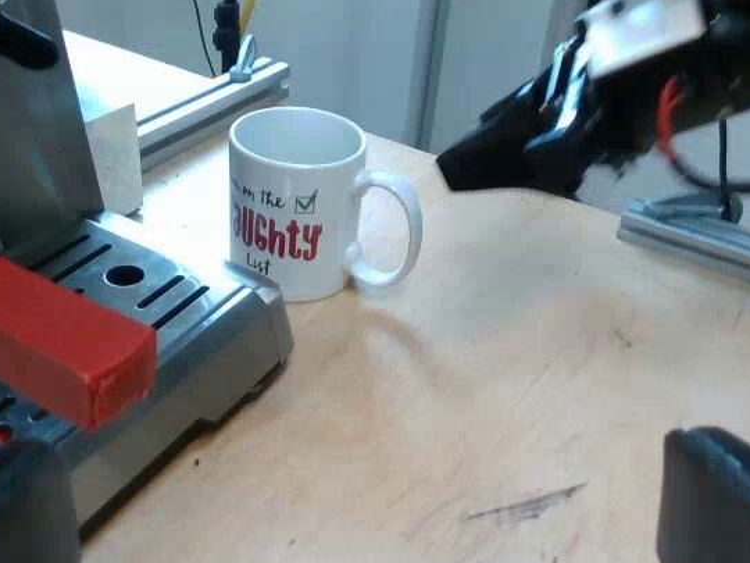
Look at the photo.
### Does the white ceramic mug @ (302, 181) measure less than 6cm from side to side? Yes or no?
No.

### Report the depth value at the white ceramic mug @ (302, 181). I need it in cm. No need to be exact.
~47cm.

